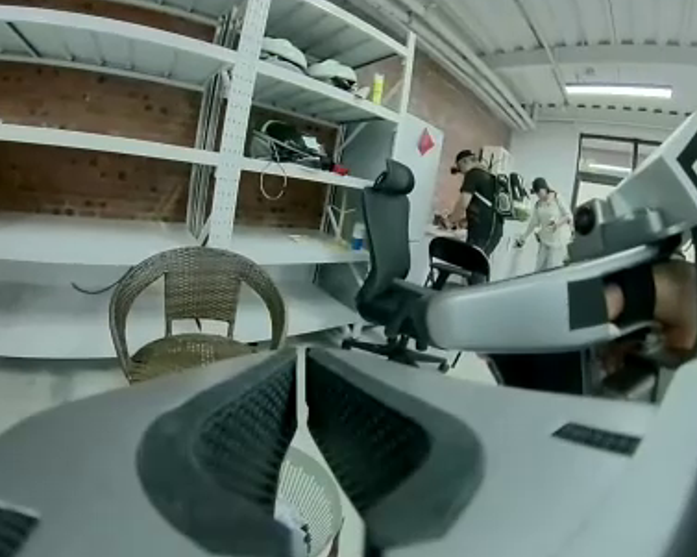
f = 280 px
<question>how far away is the spot at 233,32 from the camera in this shot
No need to be exact.</question>
<answer>Close to 1126 mm.</answer>
<question>Estimate the camera's range to the brown wicker chair located at 193,309. No need to be exact.</question>
<answer>It's roughly 925 mm from the lens.</answer>
<question>How much distance separates the camera from the spot at 374,311? No need to be exact.</question>
<answer>1430 mm or so.</answer>
